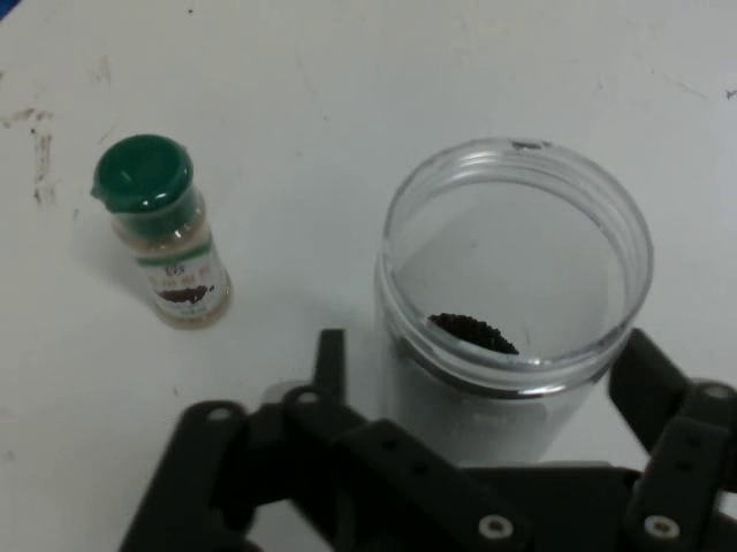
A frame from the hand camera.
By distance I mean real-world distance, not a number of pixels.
**Question:** distance from the point at <91, 135> to the point at <219, 188>?
**Answer:** Approximately 8.7 centimetres

**Question:** In terms of distance to the camera, which is greater: the point at <17, 268> or the point at <717, 441>?
**Answer:** The point at <17, 268>

**Question:** what is distance of the point at <91, 135> to the camera
**Answer:** Approximately 40.8 centimetres

**Question:** How far away from the viewer does the point at <253, 166> sit?
**Answer:** Approximately 39.4 centimetres

**Question:** Say how far the point at <717, 441> is from the point at <253, 166>.
**Answer:** Approximately 31.4 centimetres

**Question:** Could you estimate how far the point at <219, 188> is from the camera?
**Answer:** Approximately 38.7 centimetres

